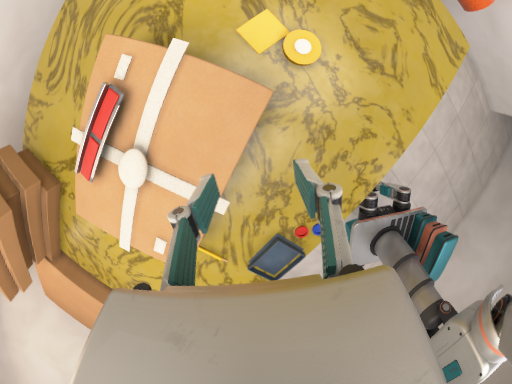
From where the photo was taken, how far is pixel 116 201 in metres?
0.406

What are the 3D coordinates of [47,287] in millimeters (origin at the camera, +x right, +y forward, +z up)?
(-1465, 774, -671)

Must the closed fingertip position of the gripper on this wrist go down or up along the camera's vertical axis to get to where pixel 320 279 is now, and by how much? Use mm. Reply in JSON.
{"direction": "down", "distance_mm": 31}

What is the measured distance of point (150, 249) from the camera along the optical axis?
18.33 inches

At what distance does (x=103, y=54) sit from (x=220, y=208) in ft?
1.369

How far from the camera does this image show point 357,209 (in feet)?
4.789

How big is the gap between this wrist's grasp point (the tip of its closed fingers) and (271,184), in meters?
0.391

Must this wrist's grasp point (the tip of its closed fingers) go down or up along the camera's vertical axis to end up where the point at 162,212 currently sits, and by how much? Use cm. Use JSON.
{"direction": "down", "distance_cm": 5.0}

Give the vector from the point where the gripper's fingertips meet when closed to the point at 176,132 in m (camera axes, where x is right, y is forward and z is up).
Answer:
(-0.144, 0.171, 0.104)

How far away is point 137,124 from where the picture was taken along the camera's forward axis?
0.334 meters

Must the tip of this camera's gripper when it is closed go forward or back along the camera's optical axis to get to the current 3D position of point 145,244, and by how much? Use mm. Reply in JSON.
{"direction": "forward", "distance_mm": 286}

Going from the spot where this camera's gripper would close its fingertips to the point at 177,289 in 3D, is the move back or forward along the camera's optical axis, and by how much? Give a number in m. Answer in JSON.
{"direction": "back", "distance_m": 0.112}

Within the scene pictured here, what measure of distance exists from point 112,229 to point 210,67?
0.458 metres

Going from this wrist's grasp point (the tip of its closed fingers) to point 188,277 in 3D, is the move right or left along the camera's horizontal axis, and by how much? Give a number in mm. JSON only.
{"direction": "left", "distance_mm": 35}

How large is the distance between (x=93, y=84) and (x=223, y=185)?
0.364 meters

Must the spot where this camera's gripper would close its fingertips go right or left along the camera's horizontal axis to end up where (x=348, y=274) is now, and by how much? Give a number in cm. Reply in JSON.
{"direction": "right", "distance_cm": 2.7}

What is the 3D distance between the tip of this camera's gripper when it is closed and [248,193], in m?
0.401

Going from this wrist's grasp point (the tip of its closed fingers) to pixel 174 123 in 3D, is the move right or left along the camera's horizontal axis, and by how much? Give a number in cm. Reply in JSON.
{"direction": "left", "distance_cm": 14.7}

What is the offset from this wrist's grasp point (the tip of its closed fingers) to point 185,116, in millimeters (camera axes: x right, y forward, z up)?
(-124, 159, 130)

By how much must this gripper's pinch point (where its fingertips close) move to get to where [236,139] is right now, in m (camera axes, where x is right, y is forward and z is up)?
(-0.033, 0.178, 0.088)
